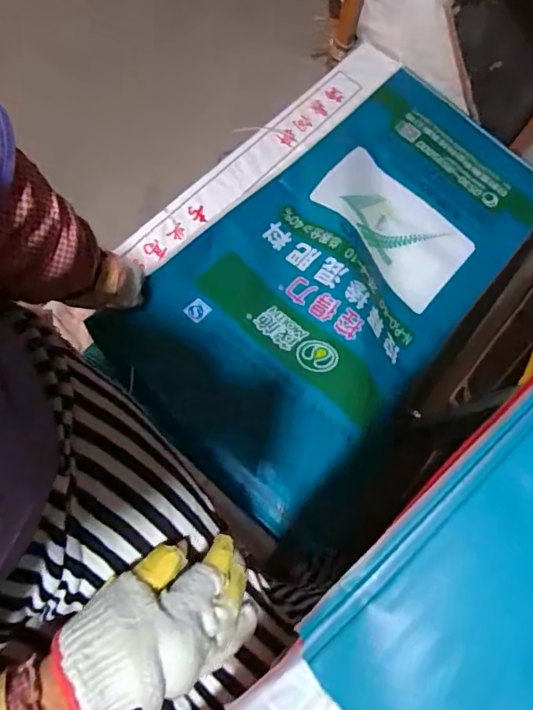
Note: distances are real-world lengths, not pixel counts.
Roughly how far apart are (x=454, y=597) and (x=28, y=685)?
25.3 cm

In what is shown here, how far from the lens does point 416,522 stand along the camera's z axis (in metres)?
0.295

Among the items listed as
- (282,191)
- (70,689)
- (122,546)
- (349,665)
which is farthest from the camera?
(282,191)

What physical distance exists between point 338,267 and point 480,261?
363 millimetres

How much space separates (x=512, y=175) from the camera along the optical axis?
1083 millimetres

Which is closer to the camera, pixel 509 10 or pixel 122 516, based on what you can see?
pixel 122 516

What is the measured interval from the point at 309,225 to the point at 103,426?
624 millimetres

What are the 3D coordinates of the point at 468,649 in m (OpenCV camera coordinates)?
(0.109, 0.159, 0.275)

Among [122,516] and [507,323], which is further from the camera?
[507,323]

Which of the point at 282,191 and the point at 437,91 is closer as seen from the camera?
the point at 282,191

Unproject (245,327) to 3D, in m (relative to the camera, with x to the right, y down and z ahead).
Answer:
(-0.033, -0.044, 0.790)

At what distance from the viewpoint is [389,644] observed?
0.276 meters

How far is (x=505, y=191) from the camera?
1.077m

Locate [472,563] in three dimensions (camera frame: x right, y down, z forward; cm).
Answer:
(11.7, 11.8, 28.8)

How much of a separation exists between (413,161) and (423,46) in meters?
0.310

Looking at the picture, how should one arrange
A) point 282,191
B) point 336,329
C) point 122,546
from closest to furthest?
1. point 122,546
2. point 336,329
3. point 282,191

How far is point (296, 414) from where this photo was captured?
74.4 centimetres

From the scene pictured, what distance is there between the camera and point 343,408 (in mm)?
766

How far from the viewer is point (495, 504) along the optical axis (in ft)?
0.973

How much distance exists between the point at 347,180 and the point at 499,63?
648 millimetres

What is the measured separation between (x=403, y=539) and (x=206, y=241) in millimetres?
643

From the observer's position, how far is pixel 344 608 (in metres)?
0.283

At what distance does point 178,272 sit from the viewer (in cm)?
77.4
